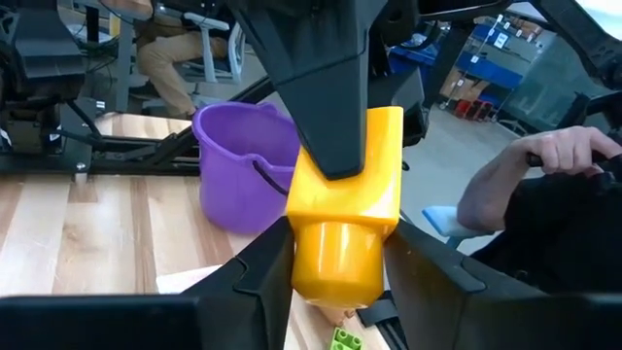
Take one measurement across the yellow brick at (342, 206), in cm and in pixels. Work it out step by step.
True size ≈ 3.4 cm
Opposite edges: (287, 204), (399, 210)
Size in pixels = √((399 − 287)² + (210 − 204)²) = 112 px
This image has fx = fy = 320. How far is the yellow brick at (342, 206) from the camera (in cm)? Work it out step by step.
Distance from the camera = focal length × true size ÷ size in pixels = 320 × 3.4 ÷ 112 = 9.7 cm
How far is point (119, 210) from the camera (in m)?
0.39
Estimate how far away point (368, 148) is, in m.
0.10
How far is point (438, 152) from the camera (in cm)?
385.6
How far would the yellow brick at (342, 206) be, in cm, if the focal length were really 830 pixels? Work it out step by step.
Distance from the camera = focal length × true size ÷ size in pixels = 830 × 3.4 ÷ 112 = 25.2 cm
